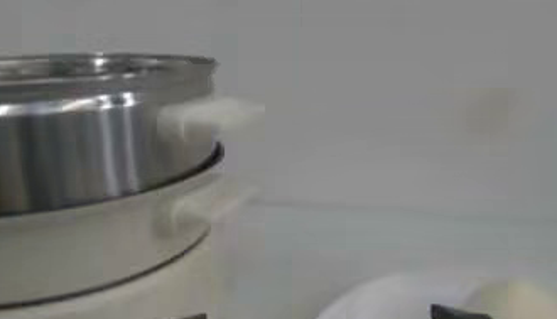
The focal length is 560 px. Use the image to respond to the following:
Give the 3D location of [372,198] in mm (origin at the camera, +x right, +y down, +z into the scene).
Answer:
(124, 52, 732)

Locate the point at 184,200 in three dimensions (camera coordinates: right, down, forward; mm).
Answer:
(-62, 27, 372)

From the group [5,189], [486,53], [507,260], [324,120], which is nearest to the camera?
[5,189]

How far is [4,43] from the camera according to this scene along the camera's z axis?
2.724ft

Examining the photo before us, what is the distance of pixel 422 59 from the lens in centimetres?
67.9

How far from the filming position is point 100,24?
0.79 m

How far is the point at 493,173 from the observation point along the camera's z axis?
688 mm

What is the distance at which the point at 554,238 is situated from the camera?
0.65m

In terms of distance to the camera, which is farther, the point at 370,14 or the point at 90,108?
the point at 370,14

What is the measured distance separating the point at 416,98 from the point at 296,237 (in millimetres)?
226

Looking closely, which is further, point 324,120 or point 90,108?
point 324,120

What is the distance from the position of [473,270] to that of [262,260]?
0.23 meters

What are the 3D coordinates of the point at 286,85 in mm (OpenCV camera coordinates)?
(11, -95, 728)

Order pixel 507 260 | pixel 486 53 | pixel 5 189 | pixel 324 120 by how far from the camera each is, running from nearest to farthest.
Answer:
1. pixel 5 189
2. pixel 507 260
3. pixel 486 53
4. pixel 324 120

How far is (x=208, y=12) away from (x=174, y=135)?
1.398 ft

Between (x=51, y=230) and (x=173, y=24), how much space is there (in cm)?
48.6

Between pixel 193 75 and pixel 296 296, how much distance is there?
24.5 centimetres

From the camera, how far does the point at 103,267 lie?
349 mm

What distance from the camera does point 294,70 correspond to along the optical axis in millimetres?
721

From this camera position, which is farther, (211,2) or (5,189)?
(211,2)

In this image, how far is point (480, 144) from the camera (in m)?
0.68

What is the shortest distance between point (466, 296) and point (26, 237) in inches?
14.43

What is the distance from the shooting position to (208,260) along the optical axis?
0.45m
